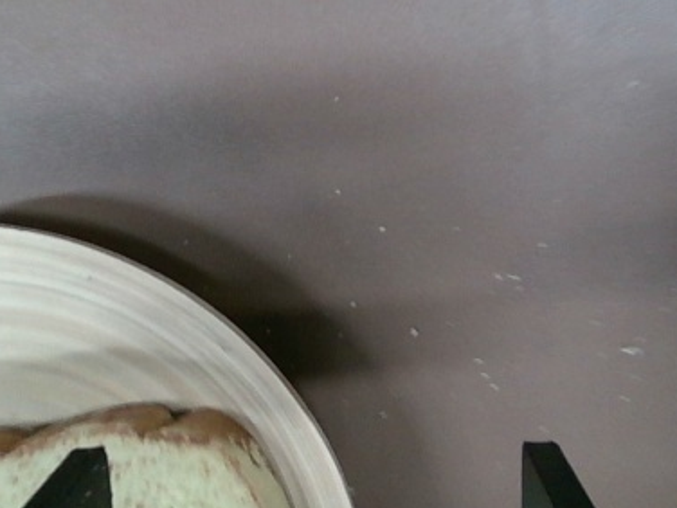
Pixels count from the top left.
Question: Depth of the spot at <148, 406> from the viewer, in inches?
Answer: Maybe 10.4 inches.

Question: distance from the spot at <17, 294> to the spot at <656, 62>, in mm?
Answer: approx 242 millimetres

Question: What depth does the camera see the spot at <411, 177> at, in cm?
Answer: Close to 26.2 centimetres.

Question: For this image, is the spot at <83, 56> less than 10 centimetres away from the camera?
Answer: No

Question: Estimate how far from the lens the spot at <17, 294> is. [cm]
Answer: Roughly 25.4 centimetres from the viewpoint.

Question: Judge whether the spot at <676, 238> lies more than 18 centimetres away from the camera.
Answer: Yes

